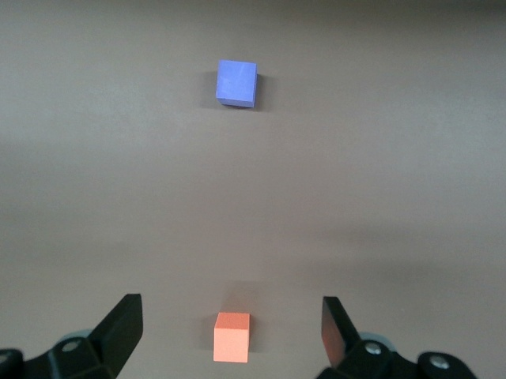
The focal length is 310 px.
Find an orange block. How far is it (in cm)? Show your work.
Position in the image: (232, 325)
Edge pixels: (214, 336), (248, 338)
Size in the image = √((248 - 214)² + (338 - 336)²) = 34 px
Physical size ≈ 6.0 cm
Distance from the camera = focal length · physical size / size in the image = 310 · 6.0 / 34 = 54.7 cm
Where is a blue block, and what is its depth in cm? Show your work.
Position in the image: (236, 86)
Edge pixels: (217, 81), (255, 85)
Size in the image = √((255 - 217)² + (85 - 81)²) = 38 px
Physical size ≈ 6.0 cm
Distance from the camera = focal length · physical size / size in the image = 310 · 6.0 / 38 = 48.9 cm
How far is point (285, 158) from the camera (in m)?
0.555
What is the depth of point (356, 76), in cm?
53.7
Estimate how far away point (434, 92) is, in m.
0.537
